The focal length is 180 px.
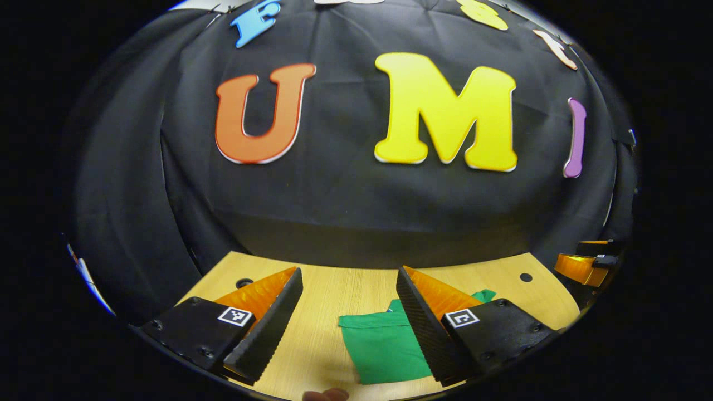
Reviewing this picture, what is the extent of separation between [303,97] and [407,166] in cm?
27.4

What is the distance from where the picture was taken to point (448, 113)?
0.964 ft

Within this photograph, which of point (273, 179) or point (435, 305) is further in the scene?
point (273, 179)

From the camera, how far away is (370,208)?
1.273 feet

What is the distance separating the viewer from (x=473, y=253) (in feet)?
1.430

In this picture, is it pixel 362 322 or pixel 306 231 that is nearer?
pixel 362 322

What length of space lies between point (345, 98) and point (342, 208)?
0.266m

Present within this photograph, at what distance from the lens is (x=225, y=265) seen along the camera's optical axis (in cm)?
44.8

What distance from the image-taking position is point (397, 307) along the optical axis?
342mm

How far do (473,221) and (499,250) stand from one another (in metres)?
0.193

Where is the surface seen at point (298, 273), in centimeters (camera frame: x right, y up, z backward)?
(-4.6, -6.5, -12.8)

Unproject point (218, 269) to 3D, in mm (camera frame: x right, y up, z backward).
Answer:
(-456, -254, -423)

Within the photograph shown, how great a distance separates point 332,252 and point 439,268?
0.324 metres

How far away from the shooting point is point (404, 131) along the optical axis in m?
0.319

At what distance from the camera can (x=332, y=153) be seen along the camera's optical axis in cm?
34.4

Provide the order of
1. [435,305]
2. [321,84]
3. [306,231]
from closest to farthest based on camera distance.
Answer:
1. [435,305]
2. [321,84]
3. [306,231]

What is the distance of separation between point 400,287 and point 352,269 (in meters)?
0.380

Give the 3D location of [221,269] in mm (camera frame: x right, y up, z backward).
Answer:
(-440, -249, -427)

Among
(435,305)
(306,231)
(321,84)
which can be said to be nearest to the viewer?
(435,305)

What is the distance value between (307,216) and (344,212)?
0.091 m

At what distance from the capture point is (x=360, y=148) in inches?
13.30

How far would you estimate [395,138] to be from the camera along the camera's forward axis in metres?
0.326
